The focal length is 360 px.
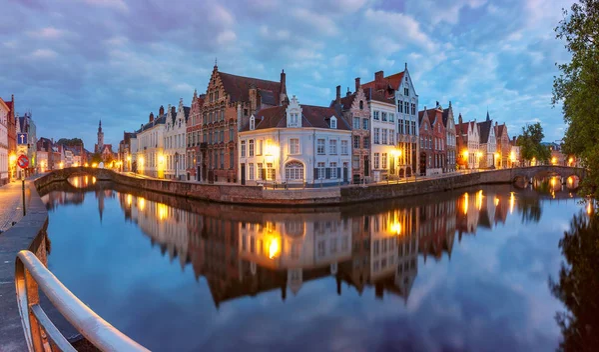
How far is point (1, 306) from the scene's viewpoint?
4758 mm

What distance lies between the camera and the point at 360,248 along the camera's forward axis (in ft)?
54.0

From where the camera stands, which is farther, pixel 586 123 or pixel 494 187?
pixel 494 187

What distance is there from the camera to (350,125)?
121 ft

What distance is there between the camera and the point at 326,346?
25.5ft

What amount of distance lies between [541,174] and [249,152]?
66652mm

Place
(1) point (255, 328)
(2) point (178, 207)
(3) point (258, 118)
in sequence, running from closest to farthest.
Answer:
(1) point (255, 328)
(2) point (178, 207)
(3) point (258, 118)

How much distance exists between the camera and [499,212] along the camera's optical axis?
27703 millimetres

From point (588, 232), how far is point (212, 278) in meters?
20.5

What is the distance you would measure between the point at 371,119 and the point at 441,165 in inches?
758

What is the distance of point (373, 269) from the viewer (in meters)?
13.6

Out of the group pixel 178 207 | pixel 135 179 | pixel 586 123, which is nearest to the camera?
pixel 586 123

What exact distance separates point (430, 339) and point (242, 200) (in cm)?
2206

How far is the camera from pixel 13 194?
24469mm

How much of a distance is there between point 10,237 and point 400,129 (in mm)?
41257

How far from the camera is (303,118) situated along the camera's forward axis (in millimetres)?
32781

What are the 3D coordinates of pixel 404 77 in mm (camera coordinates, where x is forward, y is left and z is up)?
(45000, -13231, 12353)

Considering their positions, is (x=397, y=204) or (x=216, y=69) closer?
(x=397, y=204)

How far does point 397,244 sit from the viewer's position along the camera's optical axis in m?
17.2

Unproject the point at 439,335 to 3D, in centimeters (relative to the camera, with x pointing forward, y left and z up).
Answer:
(838, -328, -372)

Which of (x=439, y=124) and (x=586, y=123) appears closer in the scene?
(x=586, y=123)

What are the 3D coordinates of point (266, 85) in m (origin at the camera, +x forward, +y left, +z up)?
(42.84, 4.00, 10.81)

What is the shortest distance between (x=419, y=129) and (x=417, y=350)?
44217mm
